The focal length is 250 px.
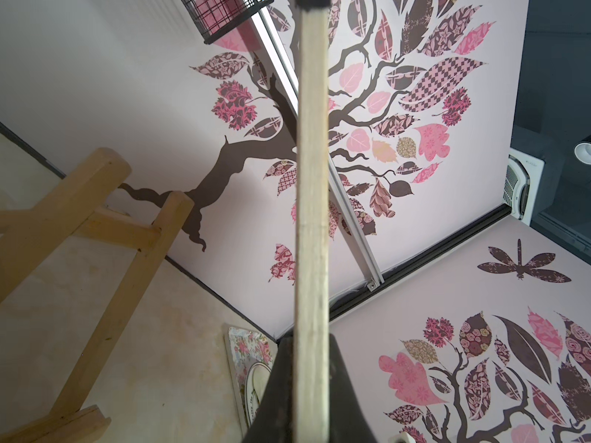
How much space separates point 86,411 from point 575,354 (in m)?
0.96

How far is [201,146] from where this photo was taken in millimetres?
510

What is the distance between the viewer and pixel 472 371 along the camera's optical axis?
66.6cm

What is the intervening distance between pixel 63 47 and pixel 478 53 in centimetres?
79.1

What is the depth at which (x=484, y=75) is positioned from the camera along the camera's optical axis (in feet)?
1.89

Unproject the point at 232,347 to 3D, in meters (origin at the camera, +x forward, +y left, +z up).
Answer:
(0.629, 0.154, -0.292)

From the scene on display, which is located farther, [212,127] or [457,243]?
[457,243]

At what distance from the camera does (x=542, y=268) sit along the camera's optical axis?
0.73m

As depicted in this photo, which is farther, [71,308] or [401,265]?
[401,265]

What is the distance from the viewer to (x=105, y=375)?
0.34 metres

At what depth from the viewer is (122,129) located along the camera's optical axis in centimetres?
45.3

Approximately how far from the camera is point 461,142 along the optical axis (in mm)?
672

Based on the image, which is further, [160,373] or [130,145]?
[130,145]

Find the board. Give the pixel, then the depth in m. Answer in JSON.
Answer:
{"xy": [310, 192], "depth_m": 0.064}

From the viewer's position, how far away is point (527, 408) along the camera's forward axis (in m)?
0.58

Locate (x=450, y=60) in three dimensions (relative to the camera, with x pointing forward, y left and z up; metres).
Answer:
(0.530, -0.346, 0.337)

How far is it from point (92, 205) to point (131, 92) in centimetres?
36.6

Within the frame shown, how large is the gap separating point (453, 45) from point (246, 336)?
33.11 inches
